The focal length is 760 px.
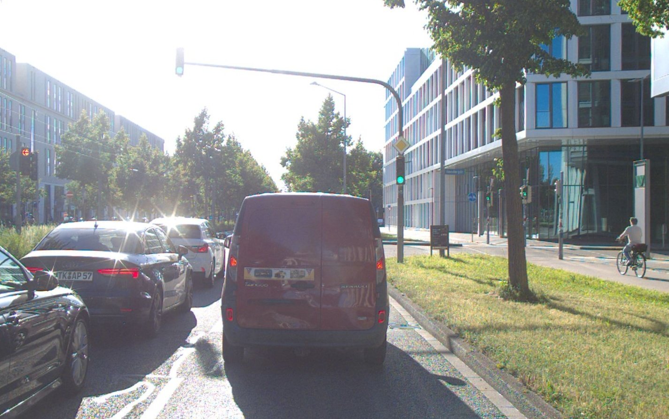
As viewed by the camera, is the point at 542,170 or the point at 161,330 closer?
the point at 161,330

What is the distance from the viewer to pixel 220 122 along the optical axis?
68975 millimetres

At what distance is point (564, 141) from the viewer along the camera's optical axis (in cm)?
5107

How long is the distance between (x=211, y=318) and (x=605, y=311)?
6.12m

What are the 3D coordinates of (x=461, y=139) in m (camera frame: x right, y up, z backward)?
(11.80, 6.26, -70.91)

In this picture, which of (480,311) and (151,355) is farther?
(480,311)

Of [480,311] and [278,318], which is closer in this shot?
[278,318]

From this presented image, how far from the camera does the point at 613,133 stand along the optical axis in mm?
48849

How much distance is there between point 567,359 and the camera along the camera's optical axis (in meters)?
7.55

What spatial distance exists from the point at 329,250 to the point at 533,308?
18.0ft

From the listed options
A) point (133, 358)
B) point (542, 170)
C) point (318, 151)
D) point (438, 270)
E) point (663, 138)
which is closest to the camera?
point (133, 358)

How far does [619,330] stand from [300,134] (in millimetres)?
60513

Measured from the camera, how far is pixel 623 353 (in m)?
8.05

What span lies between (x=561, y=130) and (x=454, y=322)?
41605mm

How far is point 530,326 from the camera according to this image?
9.97 metres

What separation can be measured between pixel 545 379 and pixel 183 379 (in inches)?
132

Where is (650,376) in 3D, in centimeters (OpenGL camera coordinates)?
(285, -144, -688)

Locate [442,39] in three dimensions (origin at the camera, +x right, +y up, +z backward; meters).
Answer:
(2.15, 3.23, -15.23)

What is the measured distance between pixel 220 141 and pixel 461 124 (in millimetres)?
22340

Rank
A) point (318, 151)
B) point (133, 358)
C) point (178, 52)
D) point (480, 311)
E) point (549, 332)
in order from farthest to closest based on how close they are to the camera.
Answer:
point (318, 151), point (178, 52), point (480, 311), point (549, 332), point (133, 358)

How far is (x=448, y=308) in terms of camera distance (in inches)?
463

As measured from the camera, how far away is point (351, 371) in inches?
300

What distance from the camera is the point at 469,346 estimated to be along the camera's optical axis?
8.69m
